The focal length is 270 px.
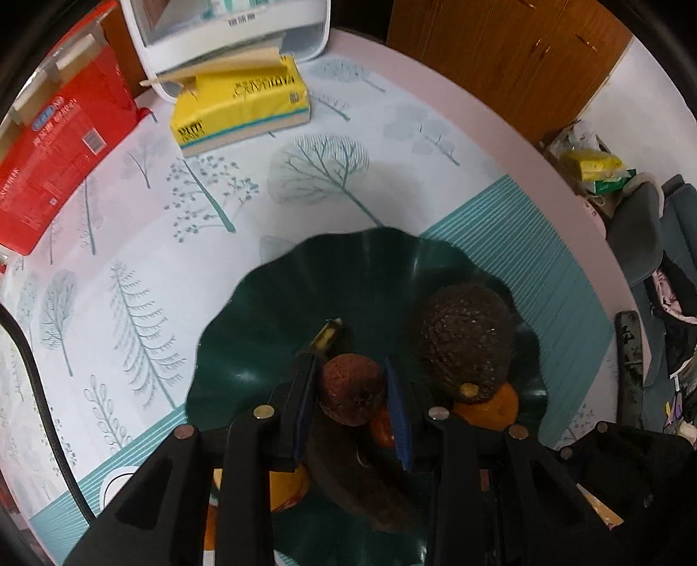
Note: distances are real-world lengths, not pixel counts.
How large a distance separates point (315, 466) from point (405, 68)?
46.7 cm

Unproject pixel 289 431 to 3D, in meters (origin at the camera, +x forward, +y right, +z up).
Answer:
(0.073, -0.018, -0.042)

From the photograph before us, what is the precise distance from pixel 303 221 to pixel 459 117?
0.242 meters

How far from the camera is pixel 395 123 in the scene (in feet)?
0.776

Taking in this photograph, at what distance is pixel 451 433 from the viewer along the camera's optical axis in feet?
0.218

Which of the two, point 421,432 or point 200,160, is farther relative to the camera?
point 200,160

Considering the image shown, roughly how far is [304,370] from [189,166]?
0.231 metres

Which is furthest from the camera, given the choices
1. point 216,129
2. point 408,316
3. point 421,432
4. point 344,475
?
point 216,129

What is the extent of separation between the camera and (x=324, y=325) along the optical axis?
16.4 cm

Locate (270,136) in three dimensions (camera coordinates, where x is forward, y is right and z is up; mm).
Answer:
(220, -75, 155)

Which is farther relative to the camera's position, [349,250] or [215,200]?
[215,200]

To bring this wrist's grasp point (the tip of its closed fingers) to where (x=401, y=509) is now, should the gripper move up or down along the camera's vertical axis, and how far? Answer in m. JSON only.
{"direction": "down", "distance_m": 0.089}

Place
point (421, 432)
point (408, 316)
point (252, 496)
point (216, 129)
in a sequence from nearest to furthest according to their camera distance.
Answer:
1. point (252, 496)
2. point (421, 432)
3. point (408, 316)
4. point (216, 129)

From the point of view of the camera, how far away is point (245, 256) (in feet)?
0.606

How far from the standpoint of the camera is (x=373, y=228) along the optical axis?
0.165 m

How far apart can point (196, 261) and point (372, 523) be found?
0.216 metres

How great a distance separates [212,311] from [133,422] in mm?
118

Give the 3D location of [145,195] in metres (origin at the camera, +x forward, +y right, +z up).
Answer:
(0.196, -0.199, 0.099)

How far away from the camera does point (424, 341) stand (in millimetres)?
132

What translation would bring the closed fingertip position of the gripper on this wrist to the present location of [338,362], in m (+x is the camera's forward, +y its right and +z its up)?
(-0.021, -0.003, 0.007)

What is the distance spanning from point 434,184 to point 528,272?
0.115 m

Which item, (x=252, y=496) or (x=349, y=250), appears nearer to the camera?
(x=252, y=496)

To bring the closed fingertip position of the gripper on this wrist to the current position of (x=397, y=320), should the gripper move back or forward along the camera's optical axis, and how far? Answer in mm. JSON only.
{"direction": "forward", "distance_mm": 40}

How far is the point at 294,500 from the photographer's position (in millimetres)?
106

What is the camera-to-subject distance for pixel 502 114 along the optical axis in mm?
1092

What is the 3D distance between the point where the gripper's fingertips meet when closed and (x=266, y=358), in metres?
0.055

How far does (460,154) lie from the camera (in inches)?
9.11
